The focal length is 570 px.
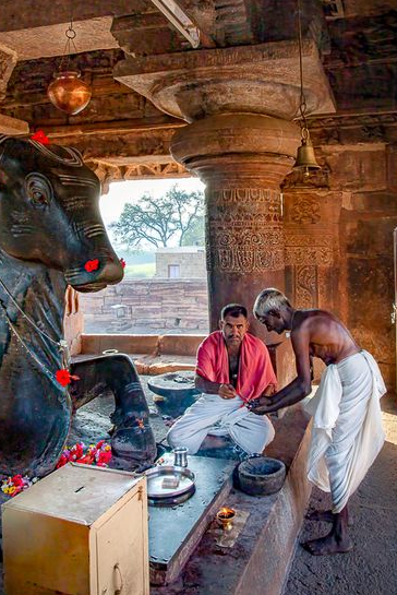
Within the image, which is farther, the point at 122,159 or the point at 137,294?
the point at 137,294

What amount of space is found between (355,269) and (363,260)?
0.15 metres

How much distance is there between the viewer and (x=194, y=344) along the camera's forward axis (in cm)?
847

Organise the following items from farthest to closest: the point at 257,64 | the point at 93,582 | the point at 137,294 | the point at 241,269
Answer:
the point at 137,294, the point at 241,269, the point at 257,64, the point at 93,582

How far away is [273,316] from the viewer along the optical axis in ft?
12.0

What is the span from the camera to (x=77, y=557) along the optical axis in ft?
5.58

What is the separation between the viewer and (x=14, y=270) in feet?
8.69

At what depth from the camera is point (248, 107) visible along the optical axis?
4.34 metres

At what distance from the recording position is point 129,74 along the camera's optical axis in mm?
4042

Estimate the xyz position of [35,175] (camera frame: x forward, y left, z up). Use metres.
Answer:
(2.55, 0.74, 0.56)

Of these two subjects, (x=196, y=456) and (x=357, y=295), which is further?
(x=357, y=295)

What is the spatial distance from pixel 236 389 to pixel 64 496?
229cm

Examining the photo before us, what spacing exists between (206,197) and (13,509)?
345 centimetres

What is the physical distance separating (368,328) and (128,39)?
449 cm

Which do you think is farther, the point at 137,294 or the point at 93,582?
the point at 137,294

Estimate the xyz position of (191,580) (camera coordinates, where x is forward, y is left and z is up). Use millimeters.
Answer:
(2285, 30, -1110)

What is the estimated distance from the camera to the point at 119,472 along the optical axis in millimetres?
2023

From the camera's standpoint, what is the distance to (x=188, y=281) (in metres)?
22.1

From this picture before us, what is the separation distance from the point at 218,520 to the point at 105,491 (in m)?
1.06

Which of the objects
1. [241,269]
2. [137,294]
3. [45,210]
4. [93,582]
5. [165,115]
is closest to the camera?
[93,582]

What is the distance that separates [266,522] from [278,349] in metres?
2.17

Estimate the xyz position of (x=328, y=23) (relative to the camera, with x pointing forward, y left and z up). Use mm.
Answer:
(5587, -1287, 2709)

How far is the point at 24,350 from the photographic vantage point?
2.72 meters
